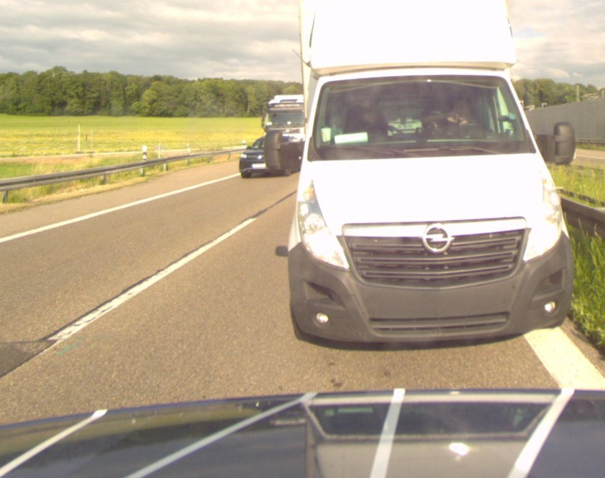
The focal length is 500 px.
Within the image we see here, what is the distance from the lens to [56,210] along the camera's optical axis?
14384 millimetres

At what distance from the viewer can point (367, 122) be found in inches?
198

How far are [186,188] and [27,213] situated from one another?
503cm

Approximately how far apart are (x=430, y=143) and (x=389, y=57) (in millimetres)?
1210

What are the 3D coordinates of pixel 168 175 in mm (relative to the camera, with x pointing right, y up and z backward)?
(-5914, 3027, -24625)

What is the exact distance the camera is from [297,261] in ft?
11.0

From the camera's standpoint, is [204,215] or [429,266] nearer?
[429,266]

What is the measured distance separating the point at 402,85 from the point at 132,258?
5271 millimetres

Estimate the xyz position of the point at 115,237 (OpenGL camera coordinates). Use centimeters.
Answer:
(-322, 12, -996)

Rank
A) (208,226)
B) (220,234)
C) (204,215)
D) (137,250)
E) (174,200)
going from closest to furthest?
(137,250), (220,234), (208,226), (204,215), (174,200)

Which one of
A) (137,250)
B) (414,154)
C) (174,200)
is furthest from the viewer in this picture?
(174,200)

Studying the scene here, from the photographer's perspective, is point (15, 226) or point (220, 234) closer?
point (220, 234)

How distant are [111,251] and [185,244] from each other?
107 centimetres

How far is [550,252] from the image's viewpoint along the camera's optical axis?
3.06m

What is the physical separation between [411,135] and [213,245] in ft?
14.5

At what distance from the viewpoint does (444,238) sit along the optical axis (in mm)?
2927

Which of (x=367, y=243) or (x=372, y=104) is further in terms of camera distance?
(x=372, y=104)

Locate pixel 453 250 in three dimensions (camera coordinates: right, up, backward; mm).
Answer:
(909, -81, -2903)

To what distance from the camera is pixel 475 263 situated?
292 centimetres

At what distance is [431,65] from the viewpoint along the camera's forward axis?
3.91m

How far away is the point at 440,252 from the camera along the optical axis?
291cm

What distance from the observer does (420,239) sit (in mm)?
2983

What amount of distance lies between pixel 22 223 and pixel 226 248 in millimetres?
6421
